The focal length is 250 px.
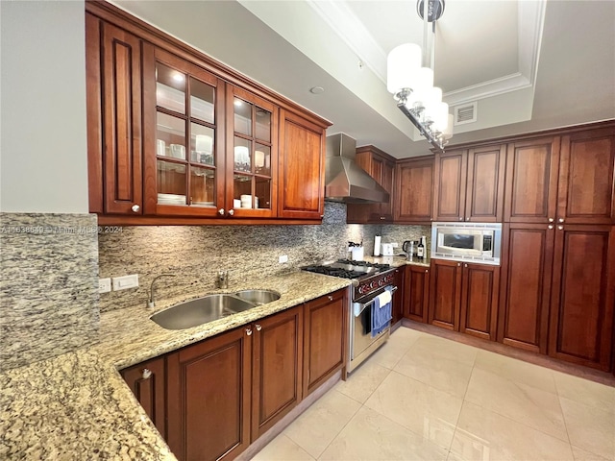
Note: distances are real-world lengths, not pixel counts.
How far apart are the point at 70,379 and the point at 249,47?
166 centimetres

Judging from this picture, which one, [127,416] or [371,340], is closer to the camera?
[127,416]

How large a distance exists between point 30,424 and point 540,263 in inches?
146

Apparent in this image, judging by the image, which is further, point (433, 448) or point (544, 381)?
point (544, 381)

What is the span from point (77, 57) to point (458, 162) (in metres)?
3.46

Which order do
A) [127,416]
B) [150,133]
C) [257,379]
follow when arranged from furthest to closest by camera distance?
[257,379] → [150,133] → [127,416]

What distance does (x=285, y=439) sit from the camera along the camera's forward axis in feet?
5.54

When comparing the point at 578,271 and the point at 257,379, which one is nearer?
the point at 257,379

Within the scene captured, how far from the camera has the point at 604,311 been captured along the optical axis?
7.51ft

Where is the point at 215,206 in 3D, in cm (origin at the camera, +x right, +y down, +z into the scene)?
(-57, -15, 153)

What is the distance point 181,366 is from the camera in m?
1.17

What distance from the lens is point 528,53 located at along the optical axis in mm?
1873

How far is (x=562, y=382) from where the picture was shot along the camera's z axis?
231 centimetres

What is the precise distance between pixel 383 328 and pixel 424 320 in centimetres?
81

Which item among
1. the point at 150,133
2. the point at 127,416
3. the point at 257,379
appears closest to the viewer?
the point at 127,416

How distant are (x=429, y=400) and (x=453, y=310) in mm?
1356

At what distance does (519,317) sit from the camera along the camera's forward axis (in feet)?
8.84

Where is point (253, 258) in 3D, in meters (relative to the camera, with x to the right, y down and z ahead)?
(-0.49, 0.25, 2.21)

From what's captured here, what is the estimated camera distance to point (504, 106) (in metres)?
2.32

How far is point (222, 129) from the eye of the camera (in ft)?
5.03

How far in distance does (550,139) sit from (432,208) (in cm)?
127

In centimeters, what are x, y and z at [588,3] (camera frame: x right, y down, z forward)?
(123, -100, 108)

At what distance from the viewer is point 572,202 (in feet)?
7.90
